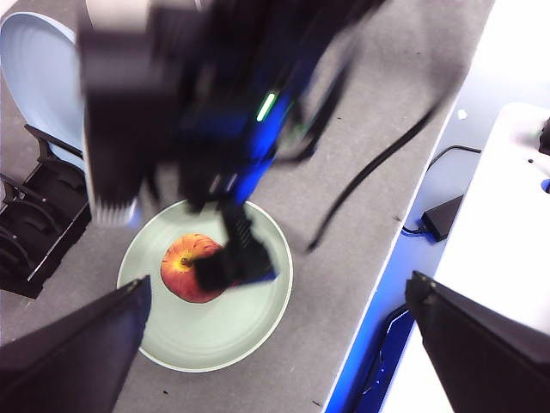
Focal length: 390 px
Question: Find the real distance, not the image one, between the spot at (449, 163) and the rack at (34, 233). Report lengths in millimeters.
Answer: 1226 millimetres

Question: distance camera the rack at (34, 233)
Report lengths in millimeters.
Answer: 497 millimetres

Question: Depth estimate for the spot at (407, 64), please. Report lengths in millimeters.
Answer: 551 millimetres

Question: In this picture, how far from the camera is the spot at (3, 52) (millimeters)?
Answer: 470 millimetres

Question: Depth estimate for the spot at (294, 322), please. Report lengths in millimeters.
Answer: 96 millimetres

